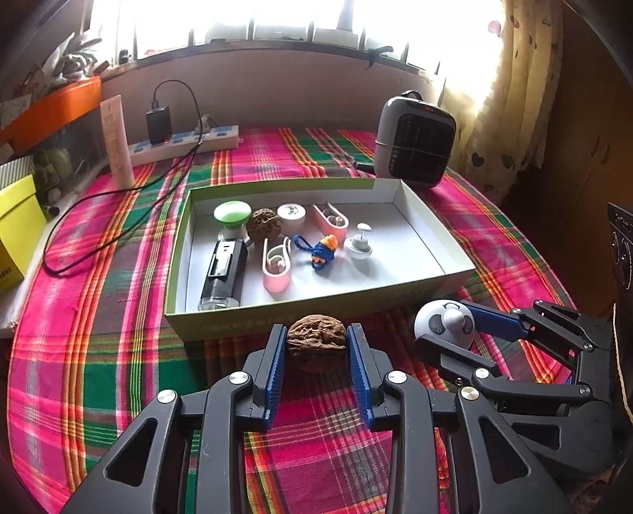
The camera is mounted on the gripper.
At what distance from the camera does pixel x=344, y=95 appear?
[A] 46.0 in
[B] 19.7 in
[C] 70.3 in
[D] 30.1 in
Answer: B
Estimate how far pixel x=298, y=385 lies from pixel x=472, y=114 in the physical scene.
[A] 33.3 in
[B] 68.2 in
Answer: A
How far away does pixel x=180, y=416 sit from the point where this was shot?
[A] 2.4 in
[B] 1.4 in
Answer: A
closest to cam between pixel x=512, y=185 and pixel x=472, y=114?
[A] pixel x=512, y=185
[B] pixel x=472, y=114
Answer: B
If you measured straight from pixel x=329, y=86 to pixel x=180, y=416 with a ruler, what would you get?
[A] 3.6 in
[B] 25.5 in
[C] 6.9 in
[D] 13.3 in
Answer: B
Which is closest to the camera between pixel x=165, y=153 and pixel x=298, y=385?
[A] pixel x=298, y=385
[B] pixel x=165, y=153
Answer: A
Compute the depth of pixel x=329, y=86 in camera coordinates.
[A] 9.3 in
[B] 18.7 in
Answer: B
